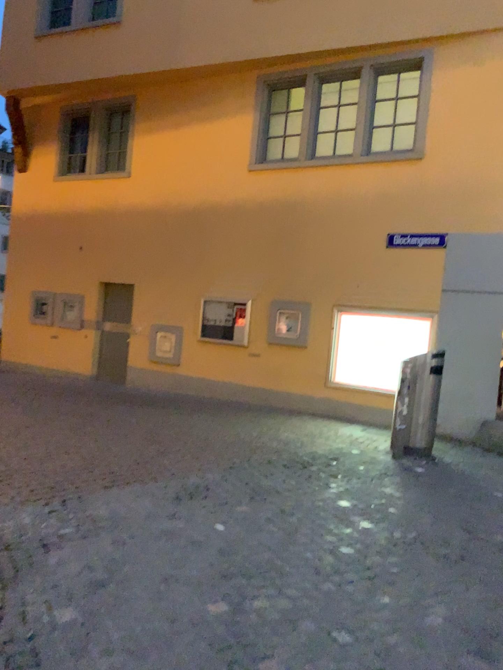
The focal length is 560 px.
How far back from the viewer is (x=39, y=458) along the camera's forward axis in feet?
15.7

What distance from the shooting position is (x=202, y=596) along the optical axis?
8.75 ft

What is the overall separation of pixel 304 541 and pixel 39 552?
5.07ft

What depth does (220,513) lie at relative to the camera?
3873mm

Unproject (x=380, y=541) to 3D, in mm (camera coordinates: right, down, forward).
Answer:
(832, 1379, 3588)

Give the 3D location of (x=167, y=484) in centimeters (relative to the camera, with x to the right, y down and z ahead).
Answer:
(-65, 124, 440)

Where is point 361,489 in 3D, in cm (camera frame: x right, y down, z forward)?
(94, 137, 472)

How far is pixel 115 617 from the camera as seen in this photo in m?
2.43

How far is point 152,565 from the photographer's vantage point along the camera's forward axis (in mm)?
2963

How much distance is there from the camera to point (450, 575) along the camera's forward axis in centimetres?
318

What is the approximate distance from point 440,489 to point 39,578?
11.6 ft

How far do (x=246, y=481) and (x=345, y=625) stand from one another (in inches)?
85.3

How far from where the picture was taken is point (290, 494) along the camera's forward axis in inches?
174

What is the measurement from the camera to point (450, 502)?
4.61 metres

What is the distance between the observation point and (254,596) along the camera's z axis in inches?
106
